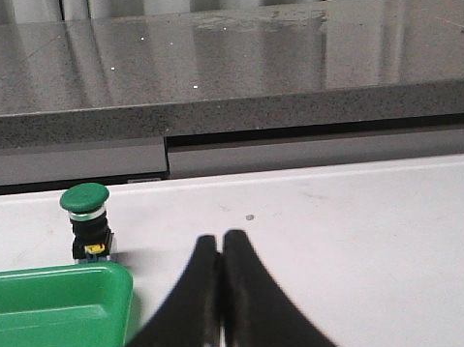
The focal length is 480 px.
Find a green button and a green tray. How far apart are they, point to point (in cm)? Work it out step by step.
Green button: pixel (87, 197), depth ≈ 38.4 cm
Green tray: pixel (46, 324), depth ≈ 36.6 cm
Gap across the image ≈ 9.7 cm
Depth gap = 38.4 - 36.6 = 1.8 cm
Distance = √(gap across the image² + depth gap²) = √(9.7² + 1.8²) = 9.9 cm
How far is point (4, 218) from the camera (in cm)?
51.1
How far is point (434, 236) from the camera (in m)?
0.435
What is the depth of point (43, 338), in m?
0.352
